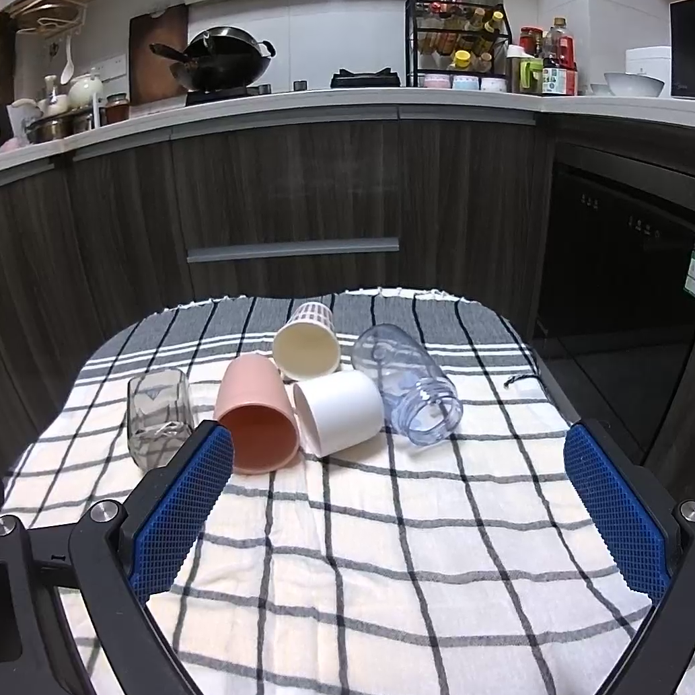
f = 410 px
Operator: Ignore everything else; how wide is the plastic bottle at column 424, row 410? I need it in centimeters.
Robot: ~5.7 cm.
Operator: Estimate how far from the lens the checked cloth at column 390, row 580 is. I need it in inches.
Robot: ~9.1 in.
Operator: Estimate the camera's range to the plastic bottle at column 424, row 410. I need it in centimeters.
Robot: ~32.9 cm.
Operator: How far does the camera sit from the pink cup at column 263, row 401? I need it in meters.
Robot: ~0.304 m.
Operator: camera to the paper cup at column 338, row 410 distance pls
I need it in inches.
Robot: ~12.7 in.
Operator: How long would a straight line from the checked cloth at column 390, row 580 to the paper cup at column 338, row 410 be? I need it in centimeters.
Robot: ~14.1 cm.
